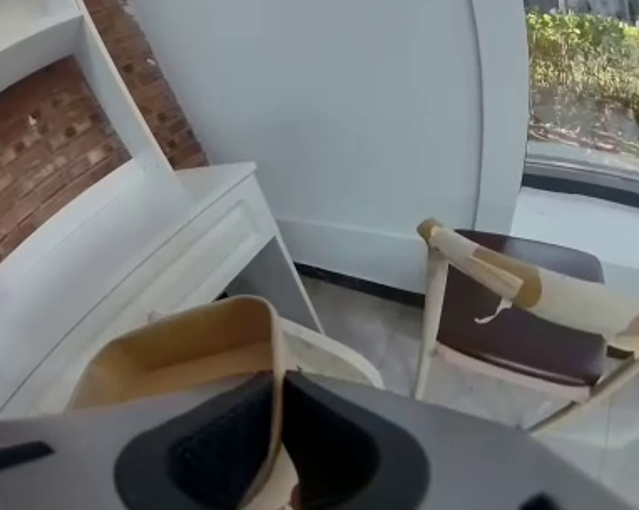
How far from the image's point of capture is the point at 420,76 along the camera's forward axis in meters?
0.465

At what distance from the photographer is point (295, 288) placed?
686mm

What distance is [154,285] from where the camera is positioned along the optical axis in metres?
0.331

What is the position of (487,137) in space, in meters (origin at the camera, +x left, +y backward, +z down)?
(-0.367, -0.473, -0.244)

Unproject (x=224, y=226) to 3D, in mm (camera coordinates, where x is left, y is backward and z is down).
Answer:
(168, -425, -51)

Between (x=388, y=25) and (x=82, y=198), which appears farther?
(x=82, y=198)

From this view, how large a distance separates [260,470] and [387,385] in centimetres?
83.1

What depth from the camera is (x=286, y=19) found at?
18.91 inches

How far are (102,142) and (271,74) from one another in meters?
0.652

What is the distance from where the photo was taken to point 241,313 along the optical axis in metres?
0.150

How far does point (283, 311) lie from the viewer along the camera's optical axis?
0.863 metres

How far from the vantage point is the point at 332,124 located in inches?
25.71

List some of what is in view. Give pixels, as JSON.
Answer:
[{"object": "brick wall", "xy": [15, 166]}]

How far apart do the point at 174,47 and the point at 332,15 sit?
0.638 metres

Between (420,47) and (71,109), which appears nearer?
(420,47)

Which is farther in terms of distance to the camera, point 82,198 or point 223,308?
point 82,198

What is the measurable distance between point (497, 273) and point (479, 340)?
0.282 metres

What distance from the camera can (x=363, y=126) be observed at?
61.5cm
